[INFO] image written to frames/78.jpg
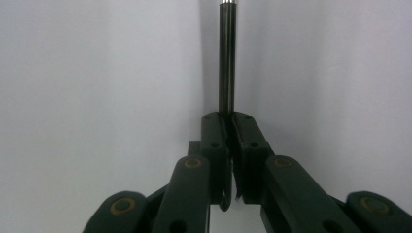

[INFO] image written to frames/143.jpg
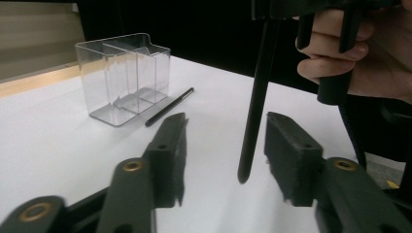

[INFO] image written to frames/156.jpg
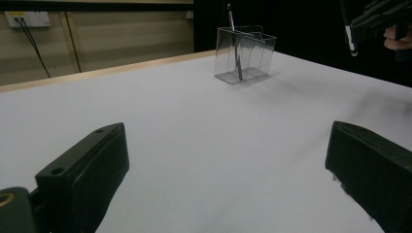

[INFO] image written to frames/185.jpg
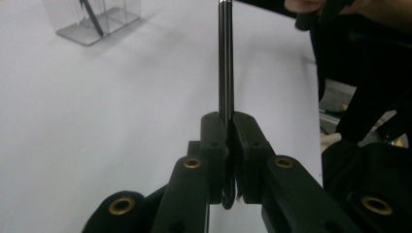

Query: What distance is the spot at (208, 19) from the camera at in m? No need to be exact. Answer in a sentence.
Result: That's 0.41 m.
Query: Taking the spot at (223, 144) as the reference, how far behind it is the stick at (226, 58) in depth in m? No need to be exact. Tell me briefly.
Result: Just about 0.03 m.
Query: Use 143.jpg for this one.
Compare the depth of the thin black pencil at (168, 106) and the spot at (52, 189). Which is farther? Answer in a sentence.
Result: The thin black pencil at (168, 106) is deeper.
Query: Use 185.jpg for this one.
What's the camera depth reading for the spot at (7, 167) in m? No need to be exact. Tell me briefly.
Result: 0.16 m or so.
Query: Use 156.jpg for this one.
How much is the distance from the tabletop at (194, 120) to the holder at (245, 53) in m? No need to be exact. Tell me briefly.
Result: Roughly 0.19 m.
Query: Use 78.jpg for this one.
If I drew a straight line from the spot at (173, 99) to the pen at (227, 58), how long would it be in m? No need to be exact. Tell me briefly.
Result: Approximately 0.04 m.
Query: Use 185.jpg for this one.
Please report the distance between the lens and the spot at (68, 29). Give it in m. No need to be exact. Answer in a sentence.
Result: That's 0.28 m.
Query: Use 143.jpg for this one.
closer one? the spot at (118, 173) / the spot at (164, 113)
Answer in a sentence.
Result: The spot at (118, 173) is the nearer one.
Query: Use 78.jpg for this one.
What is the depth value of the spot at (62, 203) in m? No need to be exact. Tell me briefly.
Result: Around 0.12 m.
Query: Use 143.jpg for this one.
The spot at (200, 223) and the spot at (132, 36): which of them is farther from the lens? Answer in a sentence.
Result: The farther one is the spot at (132, 36).
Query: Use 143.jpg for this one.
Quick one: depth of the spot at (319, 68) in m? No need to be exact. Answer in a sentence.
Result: The depth is 0.18 m.
